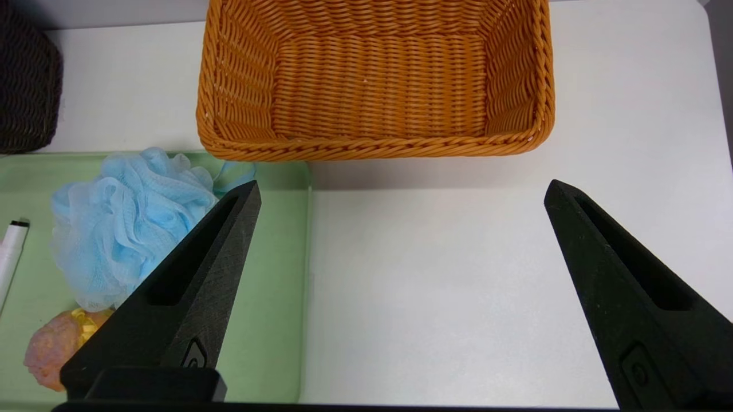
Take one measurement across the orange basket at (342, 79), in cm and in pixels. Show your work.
Actual size ≈ 29.5 cm
Edge pixels: (200, 80), (552, 80)
Size in pixels = 552 − 200 = 352 px
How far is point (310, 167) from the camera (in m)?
0.395
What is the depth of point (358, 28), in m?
0.400
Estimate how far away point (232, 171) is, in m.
0.391
